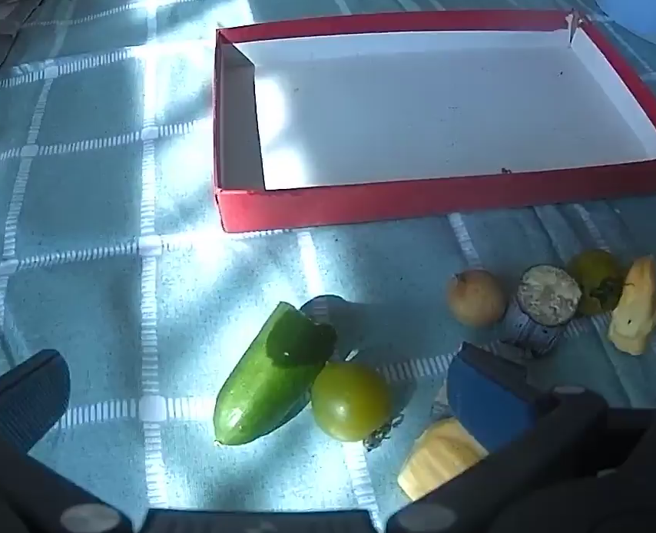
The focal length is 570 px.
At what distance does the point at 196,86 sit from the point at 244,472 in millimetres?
291

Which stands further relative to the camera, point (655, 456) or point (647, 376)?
point (647, 376)

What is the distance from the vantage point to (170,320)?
0.288 meters

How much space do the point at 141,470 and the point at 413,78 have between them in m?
0.329

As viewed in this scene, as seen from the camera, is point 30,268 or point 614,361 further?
point 30,268

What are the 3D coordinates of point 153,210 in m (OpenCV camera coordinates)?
(-0.105, -0.033, 0.332)

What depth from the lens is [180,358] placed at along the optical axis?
0.275 meters

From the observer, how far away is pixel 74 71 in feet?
1.392

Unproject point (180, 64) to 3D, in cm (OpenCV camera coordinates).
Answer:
(-11.7, -16.1, 42.8)

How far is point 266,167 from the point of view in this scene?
0.354 meters

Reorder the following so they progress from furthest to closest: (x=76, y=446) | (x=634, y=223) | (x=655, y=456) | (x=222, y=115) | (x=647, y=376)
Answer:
(x=222, y=115)
(x=634, y=223)
(x=647, y=376)
(x=76, y=446)
(x=655, y=456)

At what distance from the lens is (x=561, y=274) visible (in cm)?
27.1

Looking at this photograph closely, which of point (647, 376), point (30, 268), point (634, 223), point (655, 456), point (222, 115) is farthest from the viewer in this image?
point (222, 115)

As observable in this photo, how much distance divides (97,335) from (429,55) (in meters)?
0.327

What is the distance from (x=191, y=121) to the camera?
0.385 meters

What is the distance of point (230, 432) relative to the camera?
0.774ft

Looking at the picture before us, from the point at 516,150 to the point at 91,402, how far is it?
0.304 metres

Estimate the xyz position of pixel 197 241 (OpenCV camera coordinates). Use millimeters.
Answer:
(-74, -14, 319)

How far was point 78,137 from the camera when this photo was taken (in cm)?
37.7

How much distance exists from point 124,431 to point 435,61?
351 millimetres

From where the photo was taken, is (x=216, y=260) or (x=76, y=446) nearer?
(x=76, y=446)

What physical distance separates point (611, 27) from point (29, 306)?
0.567 m

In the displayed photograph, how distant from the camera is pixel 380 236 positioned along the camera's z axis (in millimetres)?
324
